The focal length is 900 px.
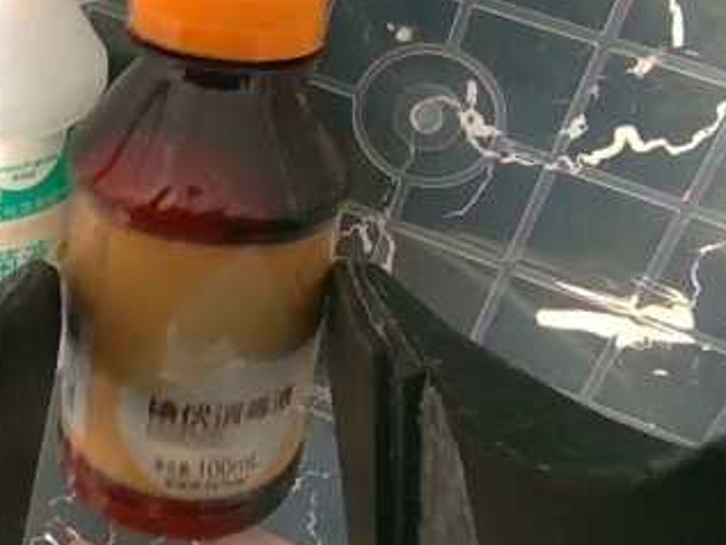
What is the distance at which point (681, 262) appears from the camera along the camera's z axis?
15.8 centimetres

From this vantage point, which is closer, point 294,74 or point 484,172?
point 294,74

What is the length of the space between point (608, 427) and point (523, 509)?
2.6 cm

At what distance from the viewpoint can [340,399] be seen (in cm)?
13.4

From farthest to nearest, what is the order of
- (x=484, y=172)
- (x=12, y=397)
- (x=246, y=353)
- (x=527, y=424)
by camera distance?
(x=484, y=172) → (x=246, y=353) → (x=12, y=397) → (x=527, y=424)

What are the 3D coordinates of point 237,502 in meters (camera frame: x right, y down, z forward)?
(-0.021, 0.037, 0.151)

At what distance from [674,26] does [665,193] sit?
0.03m

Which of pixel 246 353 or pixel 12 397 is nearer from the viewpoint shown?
pixel 12 397

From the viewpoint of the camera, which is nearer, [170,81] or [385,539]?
[385,539]

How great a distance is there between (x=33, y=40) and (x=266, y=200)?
0.142 feet

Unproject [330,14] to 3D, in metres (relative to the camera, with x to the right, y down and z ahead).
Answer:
(-0.005, -0.043, 0.149)

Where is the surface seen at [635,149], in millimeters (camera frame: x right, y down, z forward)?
(43, -20, 150)

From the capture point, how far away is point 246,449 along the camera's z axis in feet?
0.47

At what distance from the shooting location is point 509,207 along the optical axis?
6.31 inches

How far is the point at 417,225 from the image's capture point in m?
0.17

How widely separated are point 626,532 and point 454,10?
0.360ft

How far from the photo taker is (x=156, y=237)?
124 mm

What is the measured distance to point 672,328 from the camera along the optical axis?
0.17m

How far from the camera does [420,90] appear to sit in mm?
153

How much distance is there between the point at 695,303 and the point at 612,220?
0.02 meters

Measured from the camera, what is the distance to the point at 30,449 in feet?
0.40

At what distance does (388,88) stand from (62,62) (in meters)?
0.06

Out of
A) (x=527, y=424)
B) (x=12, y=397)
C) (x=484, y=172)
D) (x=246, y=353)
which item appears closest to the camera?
(x=527, y=424)
